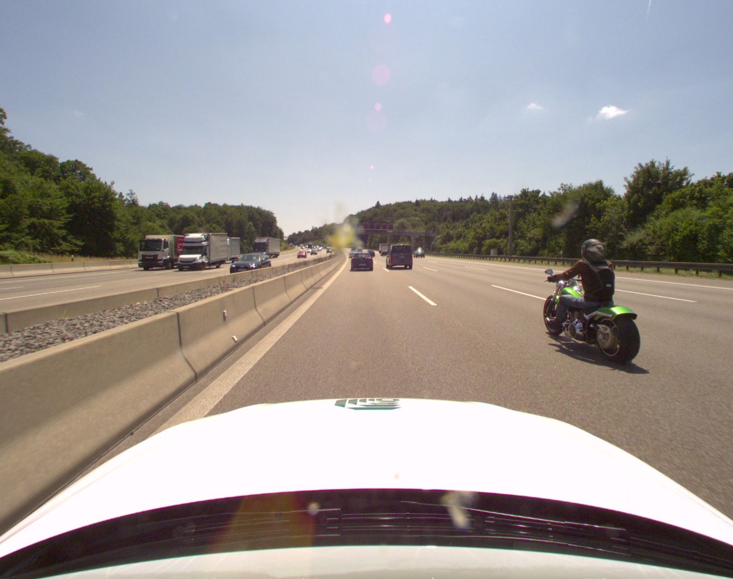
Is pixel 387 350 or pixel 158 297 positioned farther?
pixel 158 297

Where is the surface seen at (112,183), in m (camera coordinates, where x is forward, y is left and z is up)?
(61.27, 40.64, 16.68)

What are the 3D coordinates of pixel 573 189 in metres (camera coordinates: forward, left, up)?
(46.31, -24.48, 11.78)

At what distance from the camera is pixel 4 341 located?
4289 millimetres

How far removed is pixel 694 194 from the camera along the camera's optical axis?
96.4ft

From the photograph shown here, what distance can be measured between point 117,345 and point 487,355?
451 centimetres

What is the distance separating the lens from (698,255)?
88.1 feet

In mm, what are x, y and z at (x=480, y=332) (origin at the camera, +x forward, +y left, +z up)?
(7332, -2056, -744)

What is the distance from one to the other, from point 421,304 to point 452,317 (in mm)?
2225

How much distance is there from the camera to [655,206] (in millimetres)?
34041

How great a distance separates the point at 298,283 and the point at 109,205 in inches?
2472

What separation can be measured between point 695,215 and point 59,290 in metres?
38.4

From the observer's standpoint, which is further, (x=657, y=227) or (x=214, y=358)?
(x=657, y=227)

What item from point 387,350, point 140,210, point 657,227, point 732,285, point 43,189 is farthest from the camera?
point 140,210

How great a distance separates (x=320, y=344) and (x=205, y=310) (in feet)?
6.18

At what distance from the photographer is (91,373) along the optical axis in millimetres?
3206

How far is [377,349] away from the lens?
623cm

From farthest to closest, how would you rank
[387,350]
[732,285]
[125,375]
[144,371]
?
[732,285]
[387,350]
[144,371]
[125,375]

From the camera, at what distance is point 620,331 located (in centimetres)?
524

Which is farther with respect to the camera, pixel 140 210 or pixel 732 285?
pixel 140 210

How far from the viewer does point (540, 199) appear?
59561mm

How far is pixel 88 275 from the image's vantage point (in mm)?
27821

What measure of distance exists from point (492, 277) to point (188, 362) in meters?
18.5
